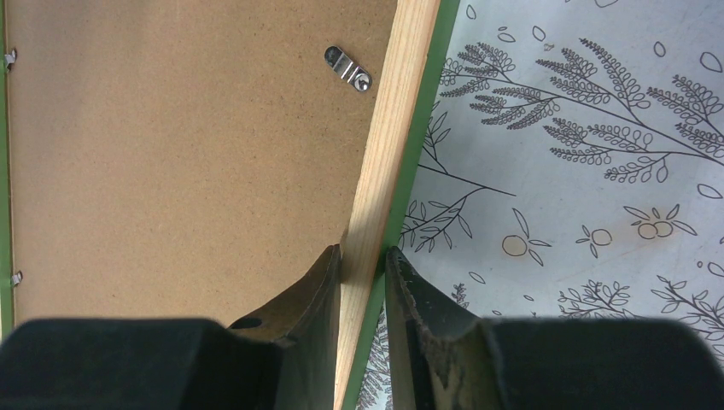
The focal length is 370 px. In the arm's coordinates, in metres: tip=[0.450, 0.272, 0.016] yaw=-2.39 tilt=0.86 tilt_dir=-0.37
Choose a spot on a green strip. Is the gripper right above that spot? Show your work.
Green strip: pixel (373, 307)
Going straight down, the gripper lands at: (363, 254)
Gap right in the picture ≈ 0.001 m
Gap up in the picture ≈ -0.023 m
Picture right, in the arm's axes = (cos(yaw), sin(yaw)) = (cos(-2.39), sin(-2.39)) = (-0.731, -0.683)
Picture up, in the arm's axes = (-sin(yaw), cos(yaw)) = (0.683, -0.731)
Move = gap right × picture right + gap up × picture up = 0.001 × (-0.731, -0.683) + (-0.023) × (0.683, -0.731) = (-0.016, 0.016) m
Target = tip + move = (0.450, 0.272) + (-0.016, 0.016) = (0.434, 0.288) m
Length of the move = √((-0.016)² + 0.016²) = 0.023 m
Lined up (within 0.02 m)? 0.023 ≥ 0.02, so no
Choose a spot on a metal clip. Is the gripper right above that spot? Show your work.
Metal clip: pixel (345, 67)
Going straight down, the gripper lands at: (363, 254)
Gap right in the picture ≈ -0.007 m
Gap up in the picture ≈ 0.073 m
Picture right, in the arm's axes = (cos(yaw), sin(yaw)) = (cos(-2.39), sin(-2.39)) = (-0.731, -0.683)
Picture up, in the arm's axes = (-sin(yaw), cos(yaw)) = (0.683, -0.731)
Move = gap right × picture right + gap up × picture up = -0.007 × (-0.731, -0.683) + 0.073 × (0.683, -0.731) = (0.055, -0.049) m
Target = tip + move = (0.450, 0.272) + (0.055, -0.049) = (0.505, 0.223) m
Length of the move = √(0.055² + (-0.049)²) = 0.074 m
Lined up (within 0.02 m)? 0.074 ≥ 0.02, so no
